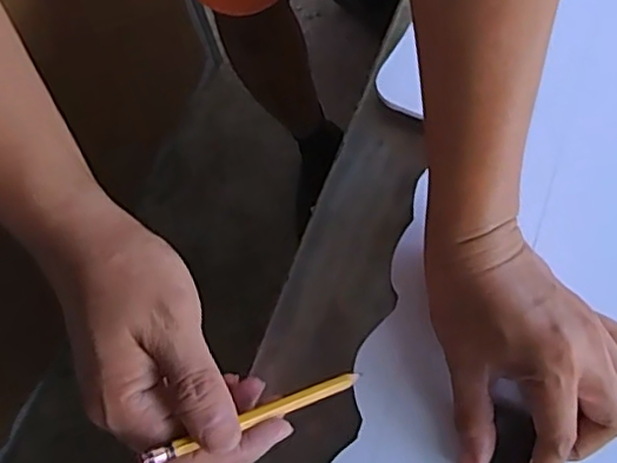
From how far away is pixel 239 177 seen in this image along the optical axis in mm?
1255

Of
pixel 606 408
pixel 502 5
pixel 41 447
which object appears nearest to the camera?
pixel 502 5

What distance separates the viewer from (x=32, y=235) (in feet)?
1.073

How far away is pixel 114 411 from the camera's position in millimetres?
295

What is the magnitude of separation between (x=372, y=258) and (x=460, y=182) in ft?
0.359

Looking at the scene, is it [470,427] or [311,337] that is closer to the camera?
[470,427]

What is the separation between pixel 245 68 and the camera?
0.911m

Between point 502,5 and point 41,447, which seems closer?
point 502,5

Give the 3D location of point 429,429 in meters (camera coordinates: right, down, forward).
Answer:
(0.070, 0.113, 0.372)

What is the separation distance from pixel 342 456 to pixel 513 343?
123mm

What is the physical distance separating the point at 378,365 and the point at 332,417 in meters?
0.040

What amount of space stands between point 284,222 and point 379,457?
2.857 feet

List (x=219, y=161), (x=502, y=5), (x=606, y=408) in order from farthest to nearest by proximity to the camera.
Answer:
(x=219, y=161)
(x=606, y=408)
(x=502, y=5)

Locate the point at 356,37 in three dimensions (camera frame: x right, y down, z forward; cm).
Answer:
(10.2, -40.1, 135.3)

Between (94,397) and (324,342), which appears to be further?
(324,342)

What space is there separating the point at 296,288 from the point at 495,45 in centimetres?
19.9

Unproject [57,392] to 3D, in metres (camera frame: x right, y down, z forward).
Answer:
(-0.416, 0.270, 1.150)

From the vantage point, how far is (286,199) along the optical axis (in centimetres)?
124.9

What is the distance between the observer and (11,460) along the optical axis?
3.705 ft

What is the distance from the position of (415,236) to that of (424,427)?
0.114 metres

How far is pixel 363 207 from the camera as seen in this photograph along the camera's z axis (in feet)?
1.434

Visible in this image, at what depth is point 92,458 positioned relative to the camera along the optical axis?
1.132 m

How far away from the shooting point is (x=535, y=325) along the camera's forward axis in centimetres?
31.7
